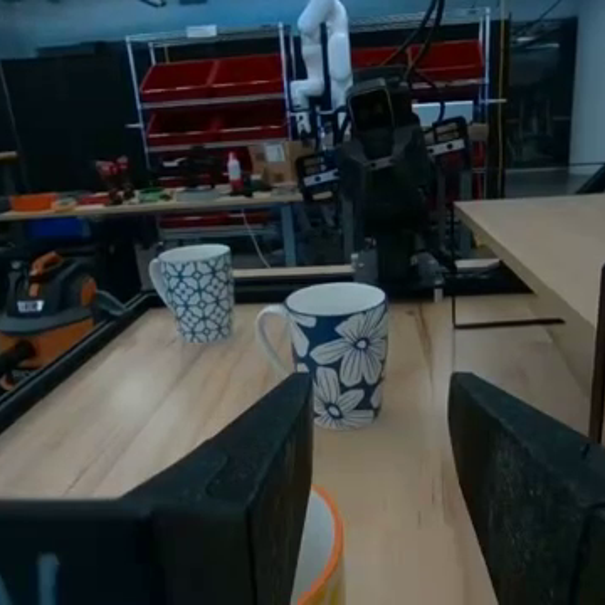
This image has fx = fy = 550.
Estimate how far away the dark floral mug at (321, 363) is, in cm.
46.1
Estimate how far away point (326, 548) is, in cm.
19.3
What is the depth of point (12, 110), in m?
3.699
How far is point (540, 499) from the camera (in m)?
0.070
